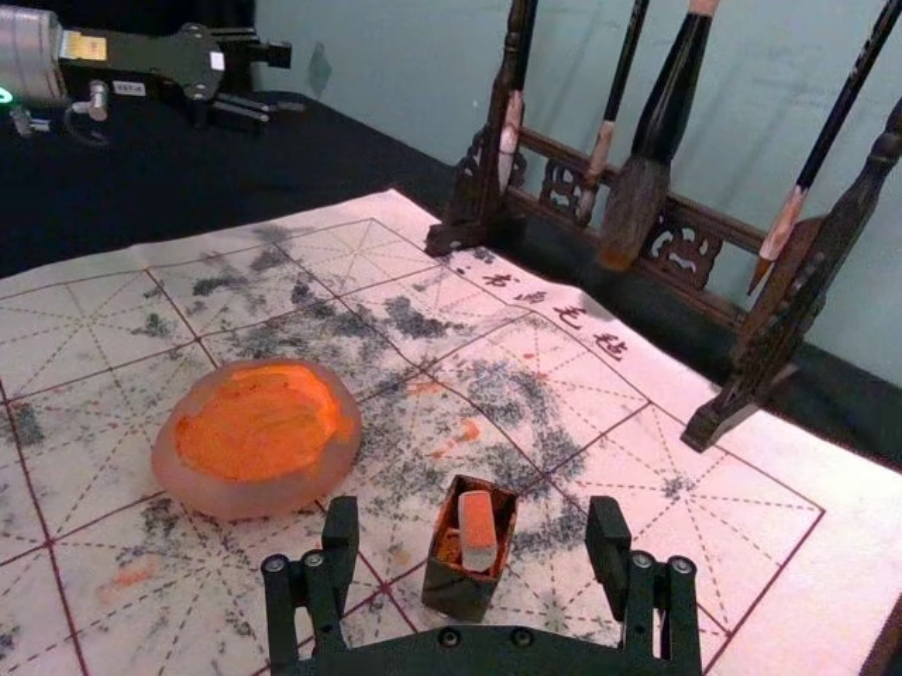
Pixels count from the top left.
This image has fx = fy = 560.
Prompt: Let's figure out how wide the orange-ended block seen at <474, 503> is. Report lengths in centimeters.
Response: ~1.1 cm

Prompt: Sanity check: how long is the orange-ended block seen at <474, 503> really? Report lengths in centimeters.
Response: ~2.6 cm

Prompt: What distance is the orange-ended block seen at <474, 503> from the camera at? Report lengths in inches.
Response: ~7.3 in

